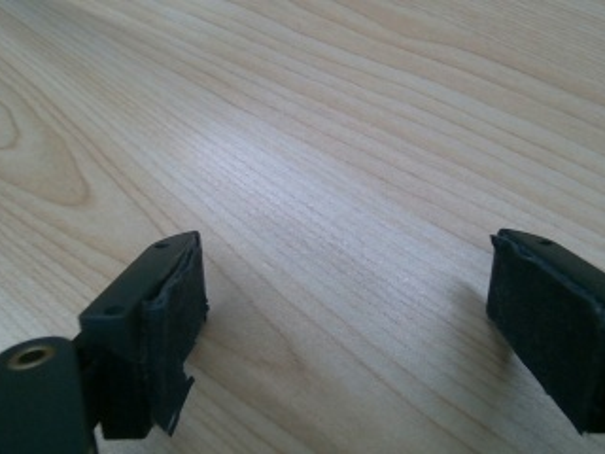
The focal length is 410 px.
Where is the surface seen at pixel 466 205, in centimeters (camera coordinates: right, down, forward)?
(4.7, -0.6, 11.7)

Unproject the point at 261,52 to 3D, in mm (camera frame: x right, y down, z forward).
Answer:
(-15, -66, 155)

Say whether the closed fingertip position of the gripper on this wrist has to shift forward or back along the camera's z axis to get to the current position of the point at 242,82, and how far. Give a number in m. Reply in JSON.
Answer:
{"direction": "forward", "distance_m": 0.035}

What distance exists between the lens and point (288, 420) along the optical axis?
9.0cm

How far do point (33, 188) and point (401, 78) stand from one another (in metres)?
0.13

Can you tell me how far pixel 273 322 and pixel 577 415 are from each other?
64 millimetres

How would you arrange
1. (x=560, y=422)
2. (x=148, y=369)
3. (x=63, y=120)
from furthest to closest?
(x=63, y=120), (x=560, y=422), (x=148, y=369)

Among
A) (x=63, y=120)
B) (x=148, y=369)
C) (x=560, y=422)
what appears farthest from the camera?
(x=63, y=120)

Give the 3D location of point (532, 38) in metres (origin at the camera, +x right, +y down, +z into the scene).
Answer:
(0.090, -0.074, 0.158)

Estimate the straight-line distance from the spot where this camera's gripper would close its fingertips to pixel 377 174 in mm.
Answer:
27

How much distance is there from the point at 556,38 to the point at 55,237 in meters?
0.19

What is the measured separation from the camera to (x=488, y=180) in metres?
0.12

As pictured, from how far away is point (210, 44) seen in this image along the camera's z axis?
158 mm

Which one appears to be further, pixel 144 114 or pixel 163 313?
pixel 144 114

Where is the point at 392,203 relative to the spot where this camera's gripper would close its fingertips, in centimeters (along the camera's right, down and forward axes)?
(1.4, -1.3, 0.6)

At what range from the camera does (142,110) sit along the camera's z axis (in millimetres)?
140

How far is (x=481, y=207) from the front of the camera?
117 mm

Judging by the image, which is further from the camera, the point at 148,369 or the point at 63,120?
the point at 63,120

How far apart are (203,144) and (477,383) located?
102 mm

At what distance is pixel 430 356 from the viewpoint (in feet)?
0.31

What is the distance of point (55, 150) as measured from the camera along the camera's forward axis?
13.2 cm

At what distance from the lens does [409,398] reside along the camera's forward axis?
9.1cm

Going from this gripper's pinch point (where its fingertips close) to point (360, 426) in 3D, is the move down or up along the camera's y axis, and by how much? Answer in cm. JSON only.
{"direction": "down", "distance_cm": 3.7}

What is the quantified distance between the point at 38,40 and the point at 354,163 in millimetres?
135

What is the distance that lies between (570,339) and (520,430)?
35mm

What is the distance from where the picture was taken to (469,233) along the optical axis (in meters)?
0.11

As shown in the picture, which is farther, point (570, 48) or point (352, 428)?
point (570, 48)
